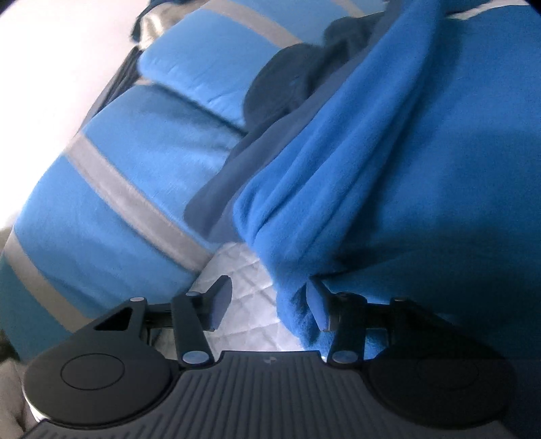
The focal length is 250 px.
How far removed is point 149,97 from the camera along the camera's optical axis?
0.335 m

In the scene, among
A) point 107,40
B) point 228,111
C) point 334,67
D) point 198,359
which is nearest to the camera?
point 198,359

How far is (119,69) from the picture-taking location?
39.5cm

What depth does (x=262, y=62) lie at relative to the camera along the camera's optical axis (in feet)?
1.136

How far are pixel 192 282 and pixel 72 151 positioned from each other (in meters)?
0.289

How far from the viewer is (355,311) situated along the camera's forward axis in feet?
0.278

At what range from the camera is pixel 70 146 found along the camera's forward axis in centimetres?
29.4

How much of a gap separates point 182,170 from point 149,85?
191mm

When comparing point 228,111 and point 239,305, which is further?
point 228,111

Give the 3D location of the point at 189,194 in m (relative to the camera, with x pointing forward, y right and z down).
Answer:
(0.328, -0.107, -0.045)

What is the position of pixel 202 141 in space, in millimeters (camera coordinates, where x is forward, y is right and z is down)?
(334, -93, -121)

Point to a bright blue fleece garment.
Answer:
[405,168]

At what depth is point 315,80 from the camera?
30.6 cm

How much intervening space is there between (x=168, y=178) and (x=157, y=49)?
25.7 centimetres

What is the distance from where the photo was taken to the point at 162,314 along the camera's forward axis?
0.088 m

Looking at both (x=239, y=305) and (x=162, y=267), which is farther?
(x=162, y=267)

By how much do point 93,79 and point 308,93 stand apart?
2.028 feet

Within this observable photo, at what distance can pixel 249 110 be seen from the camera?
33.5 cm
